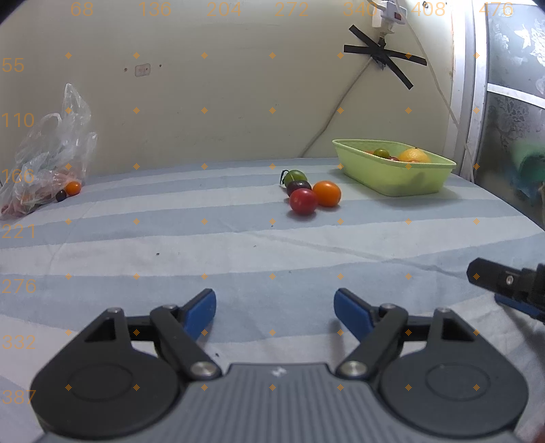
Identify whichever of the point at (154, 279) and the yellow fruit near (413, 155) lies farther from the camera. The yellow fruit near (413, 155)
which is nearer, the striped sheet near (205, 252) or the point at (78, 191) The striped sheet near (205, 252)
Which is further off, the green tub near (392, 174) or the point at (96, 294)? The green tub near (392, 174)
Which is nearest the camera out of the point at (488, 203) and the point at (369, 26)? The point at (488, 203)
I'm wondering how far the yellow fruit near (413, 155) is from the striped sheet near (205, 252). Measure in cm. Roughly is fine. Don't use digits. Thirty-three centimetres
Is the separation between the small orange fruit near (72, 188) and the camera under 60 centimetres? Yes
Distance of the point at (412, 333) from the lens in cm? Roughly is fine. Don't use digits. Eight centimetres
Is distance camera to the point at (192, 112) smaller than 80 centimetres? Yes
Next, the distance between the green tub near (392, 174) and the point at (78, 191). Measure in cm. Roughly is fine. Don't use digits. Fifty-five centimetres
